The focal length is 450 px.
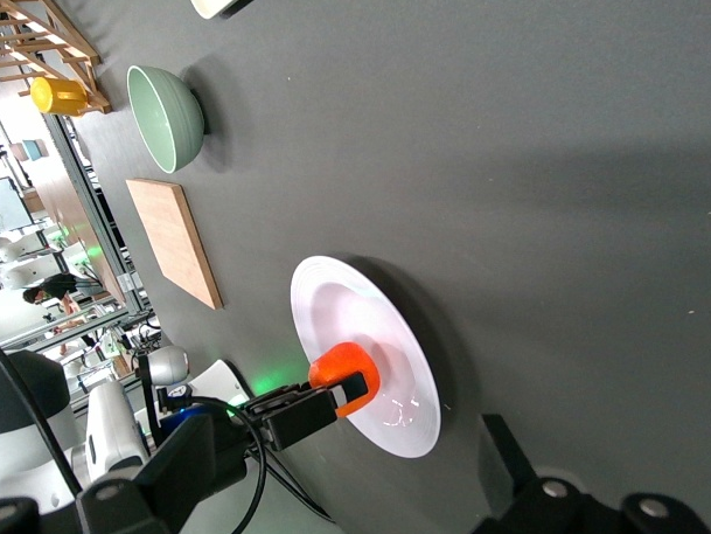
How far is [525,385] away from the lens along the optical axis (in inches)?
13.02

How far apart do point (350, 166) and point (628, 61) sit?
22.8 cm

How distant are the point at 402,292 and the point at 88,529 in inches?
12.86

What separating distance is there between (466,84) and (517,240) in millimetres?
102

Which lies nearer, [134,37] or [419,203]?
[419,203]

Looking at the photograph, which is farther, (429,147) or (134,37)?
(134,37)

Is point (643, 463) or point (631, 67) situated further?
point (643, 463)

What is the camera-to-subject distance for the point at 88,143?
1263 millimetres

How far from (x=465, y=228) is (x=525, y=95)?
10.0 cm

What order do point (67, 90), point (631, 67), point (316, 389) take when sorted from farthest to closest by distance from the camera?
point (67, 90)
point (316, 389)
point (631, 67)

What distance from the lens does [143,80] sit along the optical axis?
57.8 centimetres

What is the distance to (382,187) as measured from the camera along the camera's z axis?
370 mm

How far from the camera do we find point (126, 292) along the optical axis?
6.845ft

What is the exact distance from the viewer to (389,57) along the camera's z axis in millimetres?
312

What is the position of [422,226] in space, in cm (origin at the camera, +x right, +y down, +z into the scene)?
(5.2, -3.2, 35.1)

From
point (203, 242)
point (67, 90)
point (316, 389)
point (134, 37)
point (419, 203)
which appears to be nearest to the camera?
point (419, 203)

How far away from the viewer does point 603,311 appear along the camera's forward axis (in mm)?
260

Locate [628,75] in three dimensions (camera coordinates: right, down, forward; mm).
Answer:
(127, -89, 205)

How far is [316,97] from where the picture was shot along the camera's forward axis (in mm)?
390

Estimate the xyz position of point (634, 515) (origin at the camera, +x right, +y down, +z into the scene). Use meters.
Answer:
(0.058, 0.052, 0.091)

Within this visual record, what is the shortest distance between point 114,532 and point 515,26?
0.268m

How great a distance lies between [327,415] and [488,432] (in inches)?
12.29

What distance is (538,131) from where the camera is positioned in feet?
0.817
